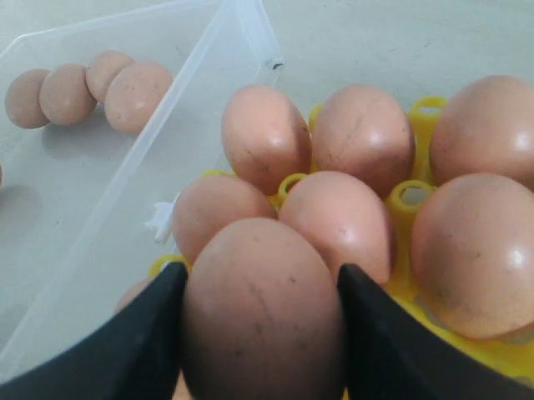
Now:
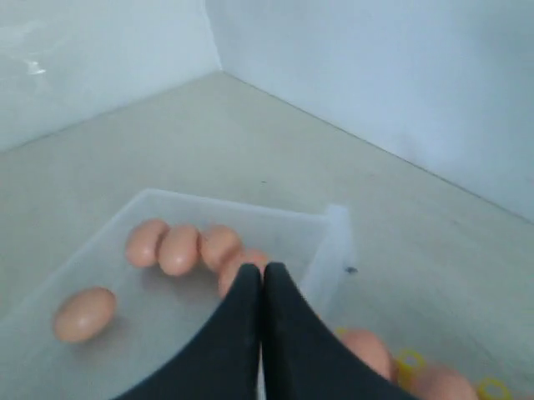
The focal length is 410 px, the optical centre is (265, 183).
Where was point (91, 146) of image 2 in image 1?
out of view
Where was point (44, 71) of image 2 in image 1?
out of view
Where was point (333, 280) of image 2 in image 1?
[251, 78]
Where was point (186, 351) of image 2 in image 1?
on the gripper
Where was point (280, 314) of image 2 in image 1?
on the gripper
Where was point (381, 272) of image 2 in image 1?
[311, 58]
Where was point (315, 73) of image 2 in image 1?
out of view
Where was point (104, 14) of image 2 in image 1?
out of view
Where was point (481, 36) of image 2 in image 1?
out of view
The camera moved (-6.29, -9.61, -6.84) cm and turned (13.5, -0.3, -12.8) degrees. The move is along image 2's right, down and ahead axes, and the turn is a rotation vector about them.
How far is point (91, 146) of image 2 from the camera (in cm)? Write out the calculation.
Same point in image 1: out of view, so can't triangulate
Depth by eye ≈ 74.7 cm
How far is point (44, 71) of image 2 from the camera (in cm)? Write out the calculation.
Same point in image 1: out of view, so can't triangulate
Depth by eye ≈ 77.7 cm
